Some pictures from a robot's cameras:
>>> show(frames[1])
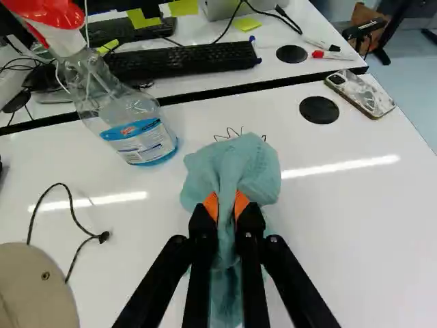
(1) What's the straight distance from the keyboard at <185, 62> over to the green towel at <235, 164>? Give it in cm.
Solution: 42.7 cm
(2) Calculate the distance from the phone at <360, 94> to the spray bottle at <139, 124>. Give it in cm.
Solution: 49.4 cm
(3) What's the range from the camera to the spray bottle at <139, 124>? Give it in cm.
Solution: 25.2 cm
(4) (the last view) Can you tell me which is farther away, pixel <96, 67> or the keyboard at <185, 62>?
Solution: The keyboard at <185, 62>
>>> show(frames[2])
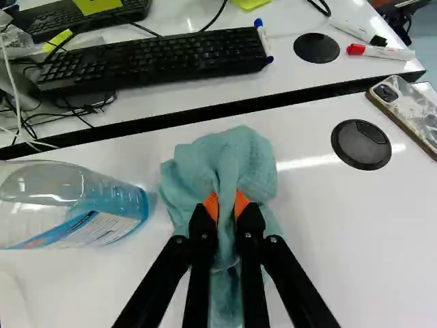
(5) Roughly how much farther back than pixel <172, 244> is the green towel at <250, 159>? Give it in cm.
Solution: 5.0 cm
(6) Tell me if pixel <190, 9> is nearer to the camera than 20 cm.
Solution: No
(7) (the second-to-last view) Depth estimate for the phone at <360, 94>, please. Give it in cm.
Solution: 38.9 cm
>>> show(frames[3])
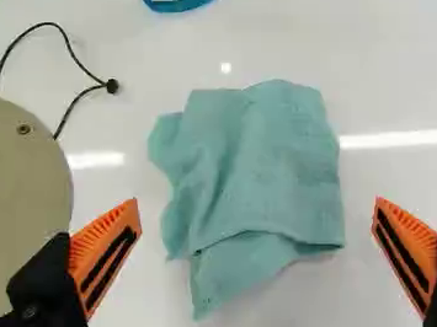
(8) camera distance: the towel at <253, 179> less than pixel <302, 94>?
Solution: Yes
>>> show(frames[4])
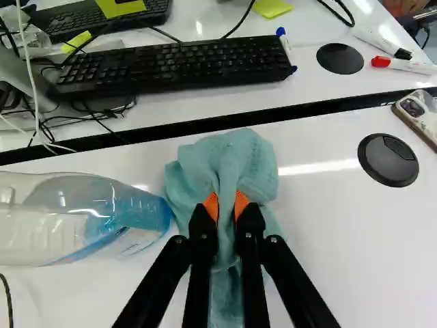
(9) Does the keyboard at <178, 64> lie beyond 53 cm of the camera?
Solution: No
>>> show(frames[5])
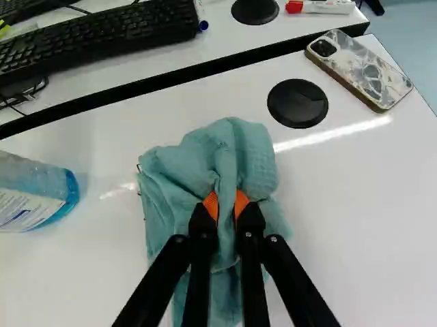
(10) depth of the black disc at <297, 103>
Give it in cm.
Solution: 24.7 cm
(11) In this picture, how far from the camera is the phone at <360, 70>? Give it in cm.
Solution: 24.9 cm
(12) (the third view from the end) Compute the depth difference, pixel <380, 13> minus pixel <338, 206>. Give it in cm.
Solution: 9.9 cm
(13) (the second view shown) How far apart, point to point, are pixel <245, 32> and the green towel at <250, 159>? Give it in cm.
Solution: 30.9 cm
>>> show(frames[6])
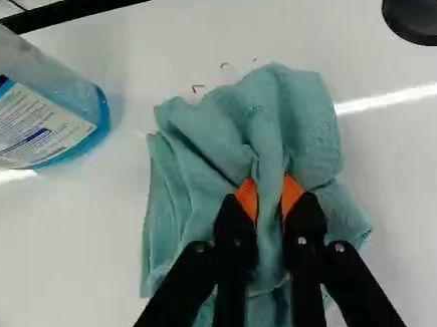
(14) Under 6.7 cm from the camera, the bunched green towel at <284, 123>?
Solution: No
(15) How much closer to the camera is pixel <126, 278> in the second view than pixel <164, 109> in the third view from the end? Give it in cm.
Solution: 9.1 cm
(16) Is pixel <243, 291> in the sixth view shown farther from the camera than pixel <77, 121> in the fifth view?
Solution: No
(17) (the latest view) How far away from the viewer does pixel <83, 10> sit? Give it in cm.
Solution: 31.3 cm
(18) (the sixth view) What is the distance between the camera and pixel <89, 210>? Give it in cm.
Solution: 24.9 cm
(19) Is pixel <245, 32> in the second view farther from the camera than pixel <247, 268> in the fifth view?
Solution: Yes
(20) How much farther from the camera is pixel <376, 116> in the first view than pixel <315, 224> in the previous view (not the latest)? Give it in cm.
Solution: 16.0 cm
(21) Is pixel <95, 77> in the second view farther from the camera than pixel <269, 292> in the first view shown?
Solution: Yes
